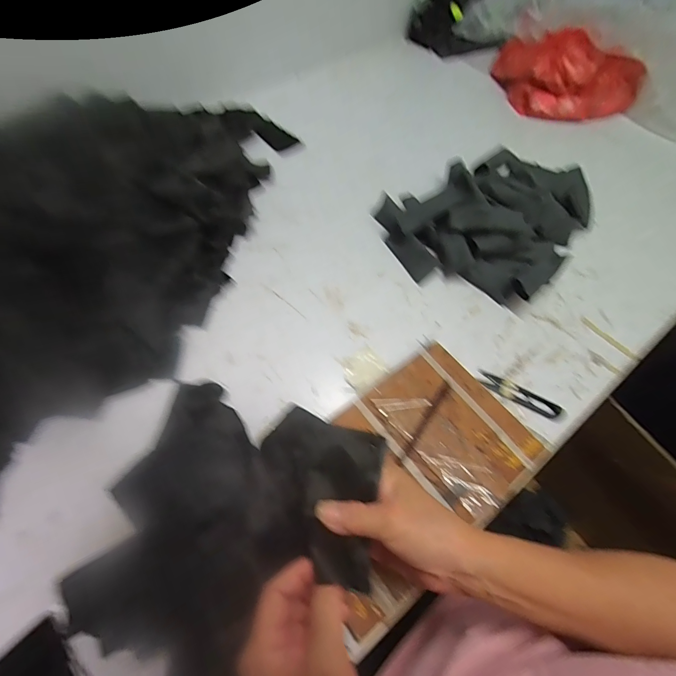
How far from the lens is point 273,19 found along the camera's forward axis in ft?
2.290

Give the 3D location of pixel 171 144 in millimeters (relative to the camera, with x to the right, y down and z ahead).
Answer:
(-255, -296, 554)

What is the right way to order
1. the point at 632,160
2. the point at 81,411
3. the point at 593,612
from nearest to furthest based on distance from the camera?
the point at 593,612, the point at 81,411, the point at 632,160

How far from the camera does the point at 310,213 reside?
1.970 feet

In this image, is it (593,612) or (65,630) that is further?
(65,630)

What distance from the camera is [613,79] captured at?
74.0 cm

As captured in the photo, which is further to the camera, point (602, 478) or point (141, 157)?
point (602, 478)

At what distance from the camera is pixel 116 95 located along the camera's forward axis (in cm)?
60.9

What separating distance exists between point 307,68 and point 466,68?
0.431 m

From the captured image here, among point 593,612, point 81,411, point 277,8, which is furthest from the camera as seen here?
point 277,8

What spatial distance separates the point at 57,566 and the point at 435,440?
403mm

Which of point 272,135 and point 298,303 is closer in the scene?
point 298,303

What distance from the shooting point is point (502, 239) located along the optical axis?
1.681ft

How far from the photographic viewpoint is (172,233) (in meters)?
0.496

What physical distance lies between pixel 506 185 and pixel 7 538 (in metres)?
0.736

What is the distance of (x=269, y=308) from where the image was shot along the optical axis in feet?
1.666

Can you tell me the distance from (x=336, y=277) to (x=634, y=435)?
26.57 inches

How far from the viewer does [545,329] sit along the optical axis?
1.628 ft

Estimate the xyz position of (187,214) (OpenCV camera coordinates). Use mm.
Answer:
(-213, -174, 512)

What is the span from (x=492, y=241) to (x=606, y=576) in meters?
0.402

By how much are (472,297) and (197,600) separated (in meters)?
0.478

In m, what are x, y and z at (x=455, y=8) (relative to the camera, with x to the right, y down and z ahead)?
(0.289, -0.812, 0.894)

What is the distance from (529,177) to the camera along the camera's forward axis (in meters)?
0.550
